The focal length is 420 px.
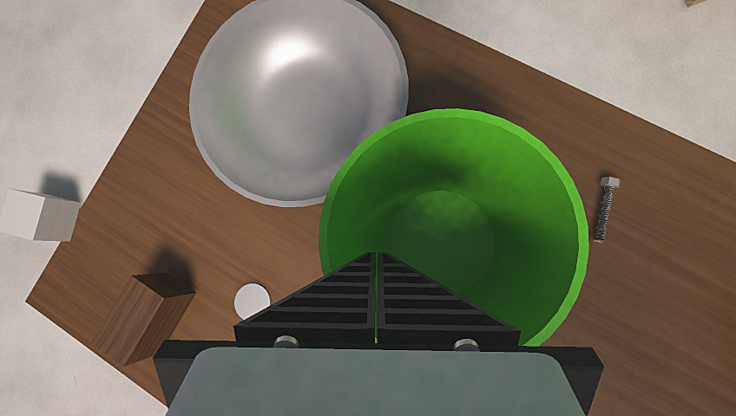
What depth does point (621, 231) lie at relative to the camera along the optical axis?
8.36 inches

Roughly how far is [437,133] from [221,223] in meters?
0.146

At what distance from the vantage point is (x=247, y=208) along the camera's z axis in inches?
9.51

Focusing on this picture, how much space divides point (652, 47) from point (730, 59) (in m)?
0.038

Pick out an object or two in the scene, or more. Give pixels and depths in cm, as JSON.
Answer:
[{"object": "coin", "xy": [251, 300], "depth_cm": 23.3}, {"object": "cube", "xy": [38, 216], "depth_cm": 23.2}, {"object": "cup", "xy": [464, 215], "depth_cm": 22.0}, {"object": "bowl", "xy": [294, 95], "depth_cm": 24.1}, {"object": "block", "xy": [142, 317], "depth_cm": 21.1}, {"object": "bolt", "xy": [605, 206], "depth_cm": 20.9}]

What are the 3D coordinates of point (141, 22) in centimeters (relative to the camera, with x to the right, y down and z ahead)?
(-14.5, -11.9, 26.6)

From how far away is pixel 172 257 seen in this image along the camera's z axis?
245 millimetres

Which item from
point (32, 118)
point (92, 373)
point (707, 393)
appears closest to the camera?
point (707, 393)

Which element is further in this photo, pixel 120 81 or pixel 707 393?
pixel 120 81

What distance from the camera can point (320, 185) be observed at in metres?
0.221

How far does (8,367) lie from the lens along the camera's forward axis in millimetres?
253

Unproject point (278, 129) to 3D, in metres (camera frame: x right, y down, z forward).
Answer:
(-0.052, -0.045, 0.240)

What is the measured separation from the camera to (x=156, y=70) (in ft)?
0.854

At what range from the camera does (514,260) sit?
0.185 meters

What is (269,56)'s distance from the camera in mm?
239

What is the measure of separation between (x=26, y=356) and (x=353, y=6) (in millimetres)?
280

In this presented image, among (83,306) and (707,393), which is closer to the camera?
(707,393)

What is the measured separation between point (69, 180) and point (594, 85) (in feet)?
1.029
